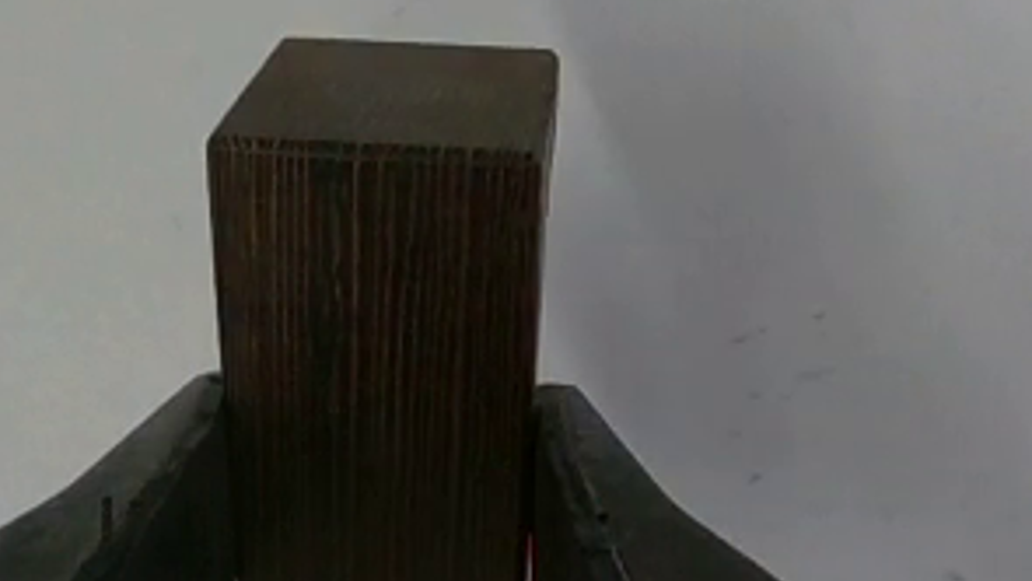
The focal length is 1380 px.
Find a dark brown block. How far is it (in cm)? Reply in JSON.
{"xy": [383, 334], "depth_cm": 12.4}
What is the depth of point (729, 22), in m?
0.201
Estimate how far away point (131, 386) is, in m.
0.240
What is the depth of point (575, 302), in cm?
22.5
